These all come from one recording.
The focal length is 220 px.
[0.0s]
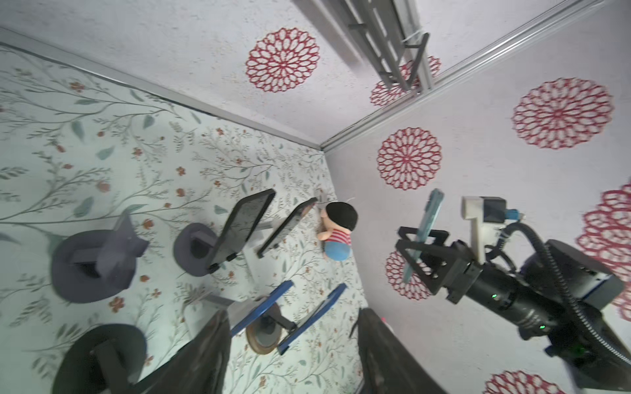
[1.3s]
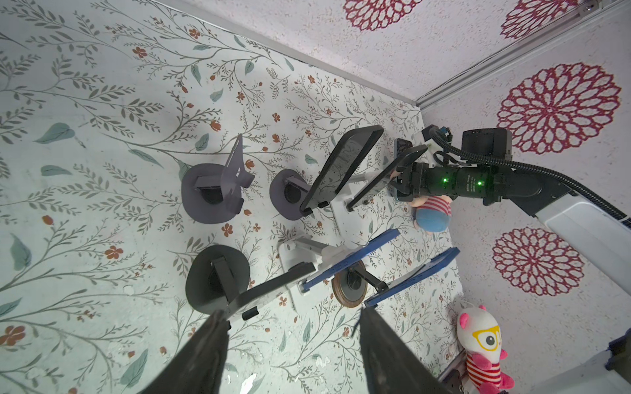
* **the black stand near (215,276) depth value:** 29.3 centimetres
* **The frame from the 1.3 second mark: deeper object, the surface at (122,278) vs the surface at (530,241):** the surface at (530,241)
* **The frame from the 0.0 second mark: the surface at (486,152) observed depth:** 64.4 centimetres
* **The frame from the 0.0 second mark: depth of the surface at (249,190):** 52.4 centimetres
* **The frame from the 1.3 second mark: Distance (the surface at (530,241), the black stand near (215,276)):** 81.1 centimetres
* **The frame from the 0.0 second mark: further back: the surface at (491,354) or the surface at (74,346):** the surface at (491,354)
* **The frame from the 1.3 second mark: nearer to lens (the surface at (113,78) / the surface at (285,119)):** the surface at (113,78)
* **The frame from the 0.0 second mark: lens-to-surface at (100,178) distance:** 31.0 centimetres
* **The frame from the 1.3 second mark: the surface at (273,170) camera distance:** 38.3 centimetres
